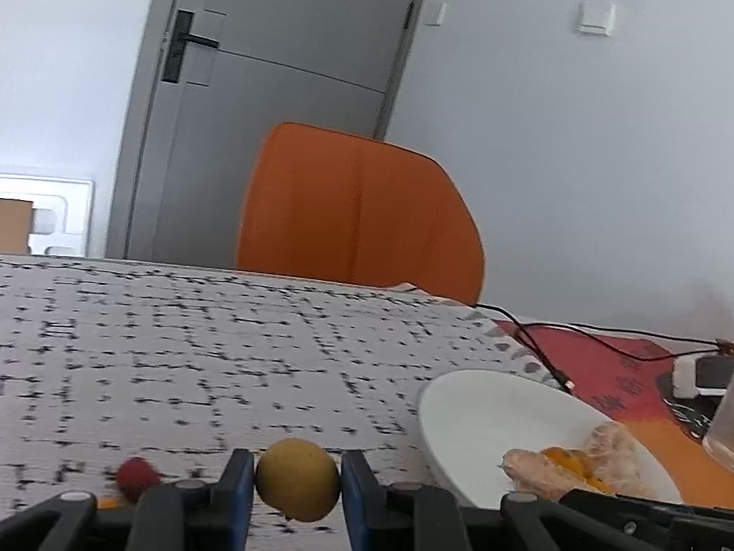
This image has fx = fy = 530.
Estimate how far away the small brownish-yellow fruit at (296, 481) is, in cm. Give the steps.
Physical size ≈ 2.0 cm
Endpoints: (278, 509), (320, 447)
Size in pixels = √((320 − 278)² + (509 − 447)²) = 75 px
Distance from the camera = focal length × physical size ÷ size in pixels = 530 × 2.0 ÷ 75 = 14.1 cm
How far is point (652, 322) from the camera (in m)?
0.849
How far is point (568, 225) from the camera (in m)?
1.055
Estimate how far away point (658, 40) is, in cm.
77.8
